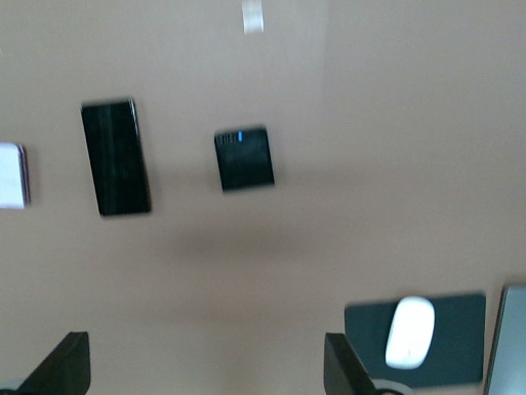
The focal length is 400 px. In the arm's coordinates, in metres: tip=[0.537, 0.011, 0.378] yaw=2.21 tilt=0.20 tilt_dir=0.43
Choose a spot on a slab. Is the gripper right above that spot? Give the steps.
Slab: at (117, 157)
Going straight down, the gripper lands at: (236, 159)
Offset right in the image ≈ -0.159 m
Offset up in the image ≈ 0.005 m
Image right, in the arm's axes = (cos(yaw), sin(yaw)) = (cos(2.21), sin(2.21)) = (-0.597, 0.803)
Image up, in the arm's axes = (-sin(yaw), cos(yaw)) = (-0.803, -0.597)
Move = offset right · image right + offset up · image up = -0.159 · (-0.597, 0.803) + 0.005 · (-0.803, -0.597) = (0.091, -0.131) m
Goal = tip + move = (0.537, 0.011) + (0.091, -0.131) = (0.628, -0.120) m
Distance to move = √(0.091² + (-0.131)²) = 0.160 m
Lined up (within 0.02 m)? 0.160 ≥ 0.02, so no
